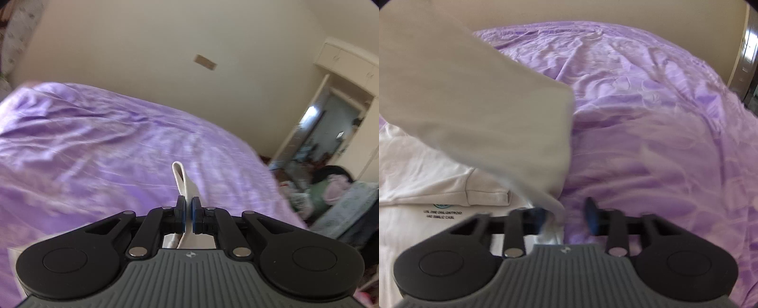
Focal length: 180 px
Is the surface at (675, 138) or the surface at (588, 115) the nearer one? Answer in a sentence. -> Between the surface at (675, 138) and the surface at (588, 115), the one closer to the camera is the surface at (675, 138).
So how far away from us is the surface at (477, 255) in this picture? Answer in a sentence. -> The camera depth at the surface at (477, 255) is 2.0 in.
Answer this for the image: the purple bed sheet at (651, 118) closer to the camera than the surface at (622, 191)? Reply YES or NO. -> NO
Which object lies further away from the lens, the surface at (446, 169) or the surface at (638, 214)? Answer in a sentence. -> Looking at the surface at (446, 169) and the surface at (638, 214), the one further back is the surface at (446, 169).
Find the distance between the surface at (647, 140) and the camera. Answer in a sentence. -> Seen from the camera, the surface at (647, 140) lies at a depth of 7.1 in.
